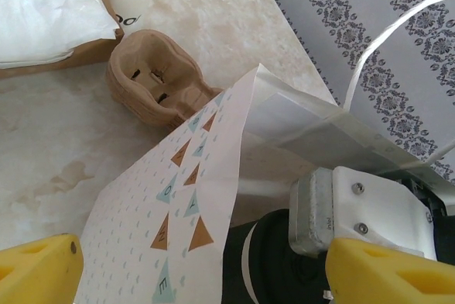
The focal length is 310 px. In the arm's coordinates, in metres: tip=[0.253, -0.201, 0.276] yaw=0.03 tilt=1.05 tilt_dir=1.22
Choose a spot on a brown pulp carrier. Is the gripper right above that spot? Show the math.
Brown pulp carrier: pixel (157, 87)
Going straight down, the gripper lands at: (56, 281)
Gap right in the picture ≈ 0.069 m
Gap up in the picture ≈ 0.233 m
Picture right, in the arm's axes = (cos(yaw), sin(yaw)) = (cos(0.03), sin(0.03)) = (1.000, 0.030)
Picture up, in the arm's axes = (-sin(yaw), cos(yaw)) = (-0.030, 1.000)
Move = gap right × picture right + gap up × picture up = 0.069 × (1.000, 0.030) + 0.233 × (-0.030, 1.000) = (0.062, 0.235) m
Goal = tip + move = (0.253, -0.201) + (0.062, 0.235) = (0.315, 0.034) m
Distance to move = √(0.062² + 0.235²) = 0.243 m
Lined up (within 0.02 m)? 0.243 ≥ 0.02, so no
